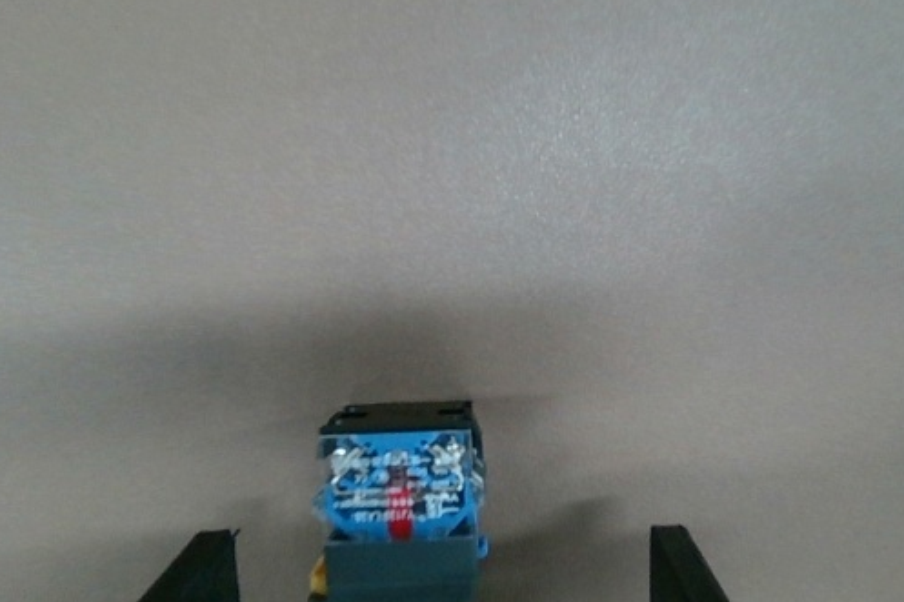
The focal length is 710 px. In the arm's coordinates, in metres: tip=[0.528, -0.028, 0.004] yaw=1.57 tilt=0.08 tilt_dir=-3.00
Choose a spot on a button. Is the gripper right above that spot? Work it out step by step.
Button: pixel (399, 528)
Where the gripper would land: (443, 540)
Error right in the image ≈ -0.007 m
Error up in the image ≈ 0.011 m
Image right, in the arm's axes = (cos(yaw), sin(yaw)) = (cos(1.57), sin(1.57)) = (0.001, 1.000)
Image up, in the arm's axes = (-sin(yaw), cos(yaw)) = (-1.000, 0.001)
Move = error right * image right + error up * image up = -0.007 * (0.001, 1.000) + 0.011 * (-1.000, 0.001) = (-0.011, -0.007) m
New position = tip + move = (0.528, -0.028) + (-0.011, -0.007) = (0.517, -0.035) m
Length of the move = sqrt((-0.011)^2 + (-0.007)^2) = 0.013 m
Lined up (within 0.02 m)? 0.013 < 0.02, so yes
